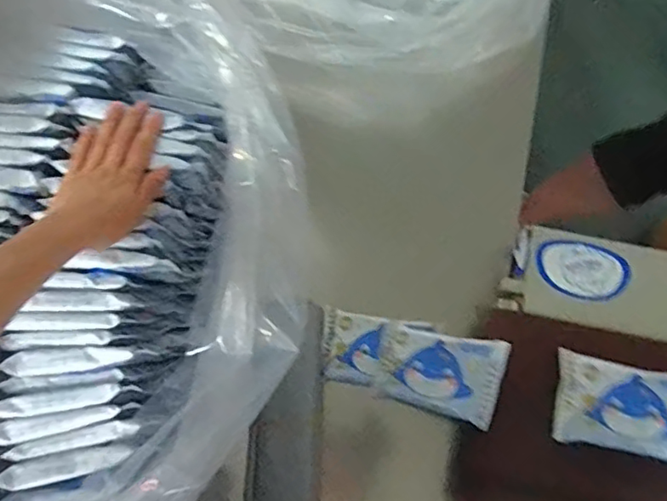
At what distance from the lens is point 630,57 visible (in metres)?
1.952

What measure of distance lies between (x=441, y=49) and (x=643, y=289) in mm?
402

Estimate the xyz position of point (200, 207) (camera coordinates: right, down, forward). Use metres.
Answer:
(-0.146, -0.048, 0.641)

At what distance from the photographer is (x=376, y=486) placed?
3.451 feet

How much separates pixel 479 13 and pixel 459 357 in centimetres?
44.5

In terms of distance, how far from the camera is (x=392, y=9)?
2.273 ft

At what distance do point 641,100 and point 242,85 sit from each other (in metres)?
1.963

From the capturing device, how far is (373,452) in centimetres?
110.8

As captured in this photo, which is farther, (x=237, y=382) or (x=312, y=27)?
(x=312, y=27)

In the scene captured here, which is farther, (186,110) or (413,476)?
(413,476)

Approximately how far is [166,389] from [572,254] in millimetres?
433

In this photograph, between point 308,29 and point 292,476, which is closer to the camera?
point 292,476

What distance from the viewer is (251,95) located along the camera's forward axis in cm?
49.9

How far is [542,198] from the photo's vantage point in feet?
3.561

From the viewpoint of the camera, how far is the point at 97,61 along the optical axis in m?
0.636

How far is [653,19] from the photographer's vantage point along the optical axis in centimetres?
187.7

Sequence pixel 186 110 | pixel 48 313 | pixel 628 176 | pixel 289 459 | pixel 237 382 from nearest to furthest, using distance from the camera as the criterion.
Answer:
pixel 237 382, pixel 48 313, pixel 289 459, pixel 186 110, pixel 628 176

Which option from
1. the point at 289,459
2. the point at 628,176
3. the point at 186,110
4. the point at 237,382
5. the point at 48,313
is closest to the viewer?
the point at 237,382

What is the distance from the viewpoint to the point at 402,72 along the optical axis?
77.7 cm

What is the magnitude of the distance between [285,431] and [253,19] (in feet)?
1.687

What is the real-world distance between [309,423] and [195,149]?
314 millimetres

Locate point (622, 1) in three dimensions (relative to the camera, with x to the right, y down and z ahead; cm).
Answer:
(101.2, -87.3, 187.2)

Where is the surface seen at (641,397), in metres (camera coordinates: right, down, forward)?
(0.304, 0.145, 0.543)
